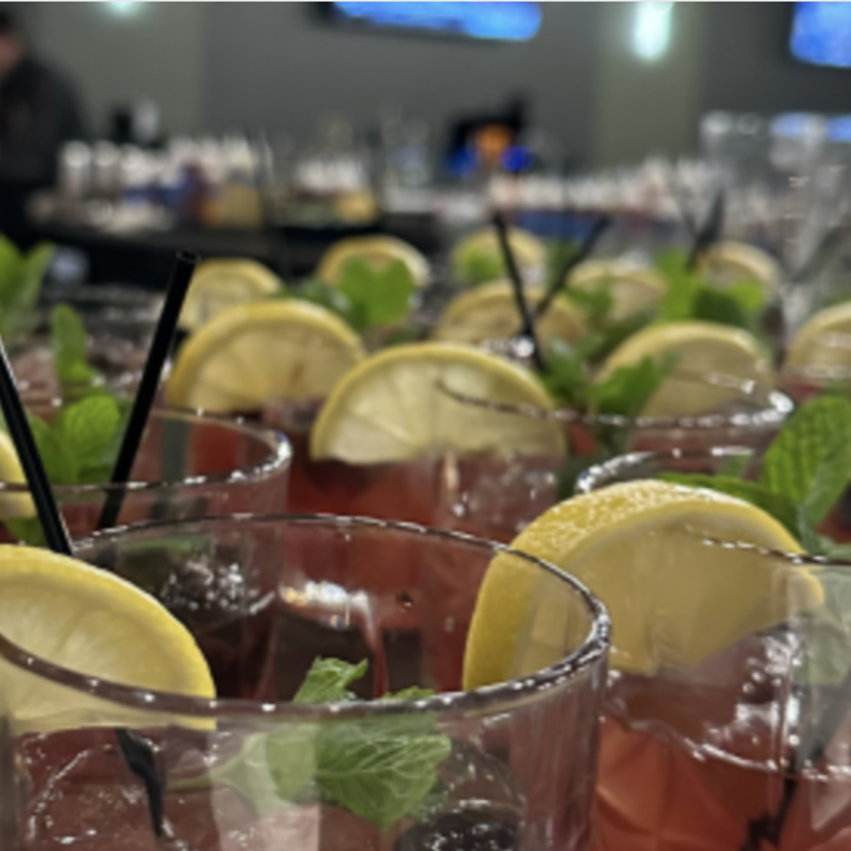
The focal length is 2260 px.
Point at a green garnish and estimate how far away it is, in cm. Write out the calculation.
Position in the image: (342, 757)
Edges: (212, 773), (451, 746)
Size in the image = sqrt((451 - 212)^2 + (773 - 746)^2) = 241 px
Real size: about 3.1 cm
Depth = focal length * real size / size in the image = 2260 * 3.1 / 241 = 29.1 cm
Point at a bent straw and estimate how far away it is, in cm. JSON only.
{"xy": [10, 397], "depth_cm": 36.2}
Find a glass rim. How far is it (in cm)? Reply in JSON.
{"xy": [339, 709], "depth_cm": 28.5}
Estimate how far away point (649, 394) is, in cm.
51.5
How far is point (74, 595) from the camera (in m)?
0.311
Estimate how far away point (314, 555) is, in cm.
36.3
